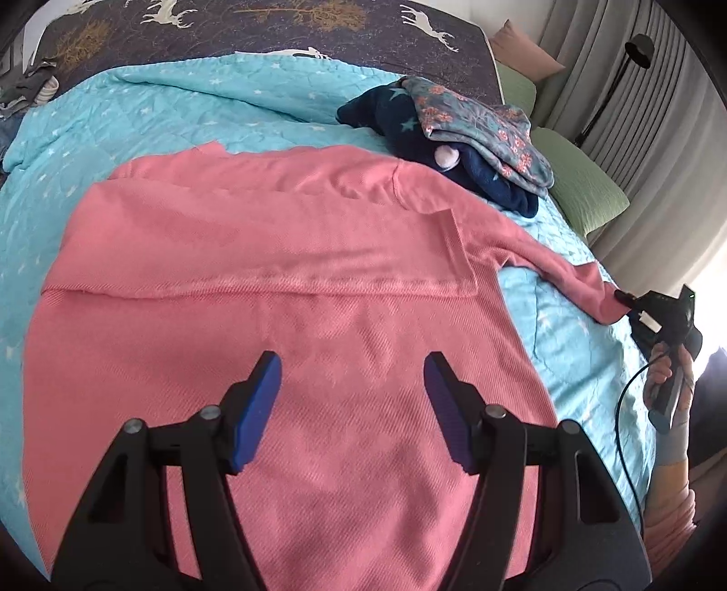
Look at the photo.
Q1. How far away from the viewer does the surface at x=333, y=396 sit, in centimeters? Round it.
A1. 14 cm

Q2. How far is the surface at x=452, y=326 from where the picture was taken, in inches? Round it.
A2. 7 in

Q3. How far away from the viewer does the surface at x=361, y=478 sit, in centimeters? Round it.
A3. 11 cm

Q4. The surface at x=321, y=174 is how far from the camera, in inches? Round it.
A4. 10 in

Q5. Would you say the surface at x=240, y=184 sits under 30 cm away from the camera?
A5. Yes

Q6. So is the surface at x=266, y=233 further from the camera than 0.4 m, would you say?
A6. No

